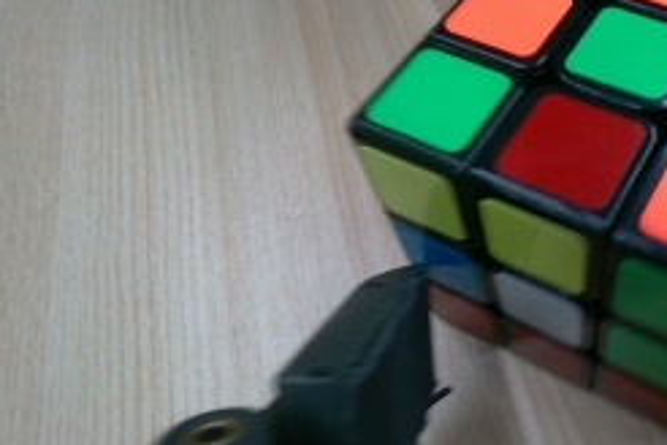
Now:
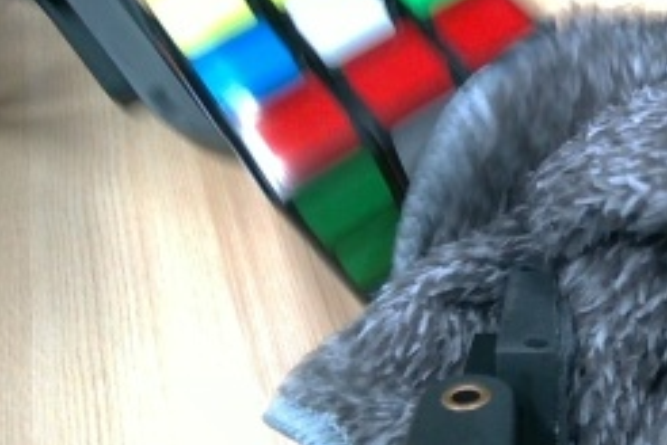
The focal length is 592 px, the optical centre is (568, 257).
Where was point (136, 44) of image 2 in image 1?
out of view
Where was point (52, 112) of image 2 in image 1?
out of view
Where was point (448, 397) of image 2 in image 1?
on the gripper
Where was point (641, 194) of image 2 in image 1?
out of view
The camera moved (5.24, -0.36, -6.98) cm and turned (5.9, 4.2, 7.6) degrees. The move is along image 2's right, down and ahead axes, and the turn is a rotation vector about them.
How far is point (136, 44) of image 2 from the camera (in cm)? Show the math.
Same point in image 1: out of view, so can't triangulate
Estimated depth ~ 10.2 cm
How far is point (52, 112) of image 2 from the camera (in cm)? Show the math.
Same point in image 1: out of view, so can't triangulate
Estimated depth ~ 25.4 cm
